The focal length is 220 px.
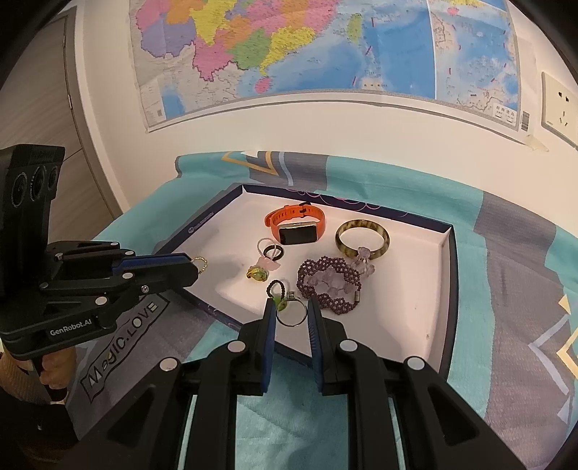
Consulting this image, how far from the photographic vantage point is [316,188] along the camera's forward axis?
14.56 inches

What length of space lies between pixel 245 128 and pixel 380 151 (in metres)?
0.263

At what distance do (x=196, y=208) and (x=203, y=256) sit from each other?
148mm

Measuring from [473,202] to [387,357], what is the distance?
0.257 meters

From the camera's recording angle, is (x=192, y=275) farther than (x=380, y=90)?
No

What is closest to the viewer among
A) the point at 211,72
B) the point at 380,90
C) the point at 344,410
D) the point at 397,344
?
the point at 344,410

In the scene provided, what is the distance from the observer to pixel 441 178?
25.6cm

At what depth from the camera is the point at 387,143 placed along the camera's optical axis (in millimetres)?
278

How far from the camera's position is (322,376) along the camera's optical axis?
6.8 centimetres

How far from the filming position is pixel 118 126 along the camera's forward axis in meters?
0.637

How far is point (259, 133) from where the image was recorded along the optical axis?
1.245ft

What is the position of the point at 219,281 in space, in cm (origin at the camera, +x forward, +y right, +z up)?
(22.5, -7.5, -3.3)

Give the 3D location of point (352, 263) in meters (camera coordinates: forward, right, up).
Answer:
(0.210, 0.061, -0.013)

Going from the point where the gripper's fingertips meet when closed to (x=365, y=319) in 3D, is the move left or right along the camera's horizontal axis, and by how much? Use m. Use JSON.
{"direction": "right", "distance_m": 0.062}

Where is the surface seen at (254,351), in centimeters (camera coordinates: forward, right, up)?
(8.0, -1.4, -4.0)

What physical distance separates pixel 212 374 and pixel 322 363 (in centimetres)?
3.9

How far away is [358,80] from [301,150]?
16.2cm

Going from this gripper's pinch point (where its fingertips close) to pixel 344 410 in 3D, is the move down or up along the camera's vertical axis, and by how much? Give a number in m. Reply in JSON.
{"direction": "down", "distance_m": 0.075}

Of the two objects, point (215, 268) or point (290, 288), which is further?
point (215, 268)

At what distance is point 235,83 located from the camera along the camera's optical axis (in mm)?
323

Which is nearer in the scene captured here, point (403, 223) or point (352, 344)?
point (352, 344)

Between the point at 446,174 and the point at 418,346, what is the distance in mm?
251

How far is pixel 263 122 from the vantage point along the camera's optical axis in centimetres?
36.0

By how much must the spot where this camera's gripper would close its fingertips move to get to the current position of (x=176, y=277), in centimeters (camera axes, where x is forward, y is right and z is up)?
(0.3, -7.7, 1.8)

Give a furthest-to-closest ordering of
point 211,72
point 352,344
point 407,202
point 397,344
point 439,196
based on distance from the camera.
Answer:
point 211,72
point 407,202
point 439,196
point 397,344
point 352,344

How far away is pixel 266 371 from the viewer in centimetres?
7.3

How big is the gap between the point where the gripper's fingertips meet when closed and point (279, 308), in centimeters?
6.2
